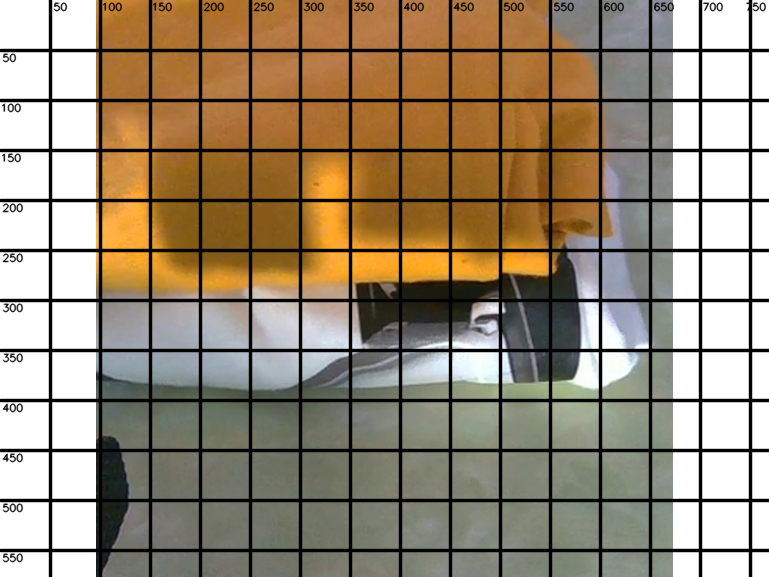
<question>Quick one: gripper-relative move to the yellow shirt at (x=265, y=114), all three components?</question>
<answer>Left: 0.033 m / up: 0.034 m / forward: 0.063 m.</answer>
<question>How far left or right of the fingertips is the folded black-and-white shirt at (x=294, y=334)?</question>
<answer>Left: 0.030 m.</answer>
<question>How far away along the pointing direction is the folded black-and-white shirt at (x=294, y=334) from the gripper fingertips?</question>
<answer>0.056 m.</answer>
